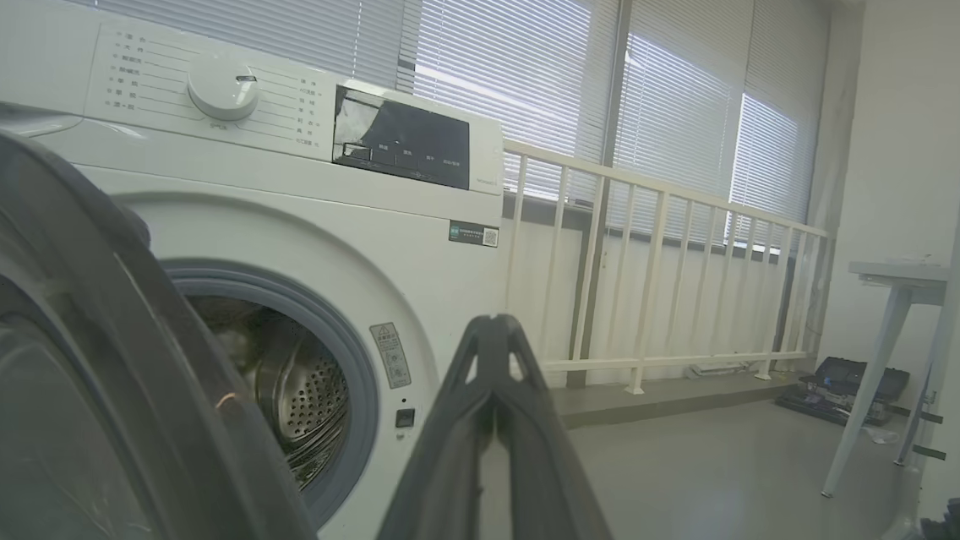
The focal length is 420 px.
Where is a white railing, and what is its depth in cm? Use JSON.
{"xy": [710, 346], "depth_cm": 185.1}
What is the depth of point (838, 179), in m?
2.211
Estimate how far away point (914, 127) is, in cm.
194.9
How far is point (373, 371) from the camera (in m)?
0.449
